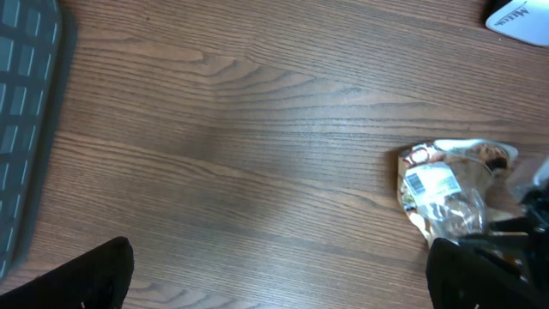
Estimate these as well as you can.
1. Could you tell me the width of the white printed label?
It's about 5.3 cm across.
